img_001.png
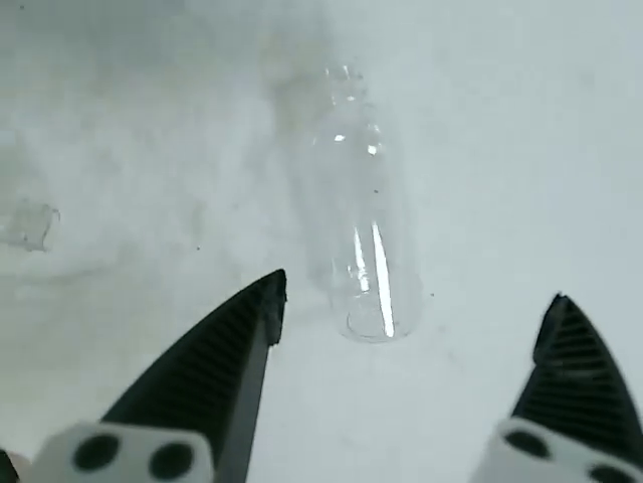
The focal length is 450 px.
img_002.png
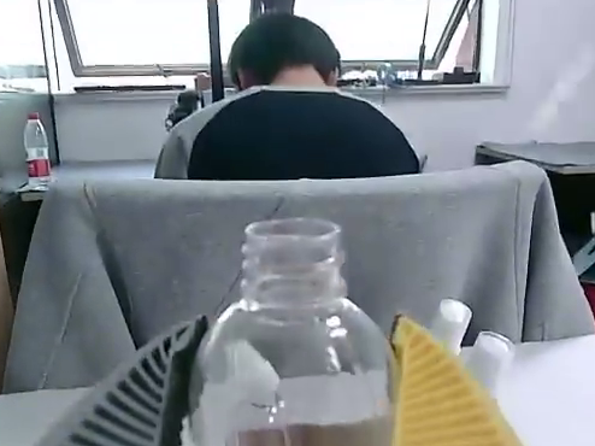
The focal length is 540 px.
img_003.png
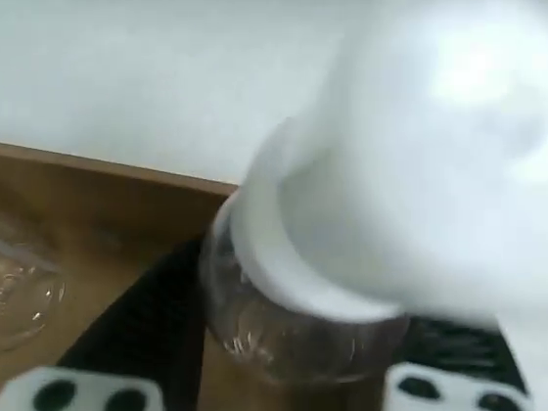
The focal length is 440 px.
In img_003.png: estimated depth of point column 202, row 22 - 237 millimetres
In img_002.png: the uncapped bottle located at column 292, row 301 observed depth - 102 millimetres
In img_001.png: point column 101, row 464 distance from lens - 70 millimetres
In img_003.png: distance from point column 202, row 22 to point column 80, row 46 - 65 millimetres
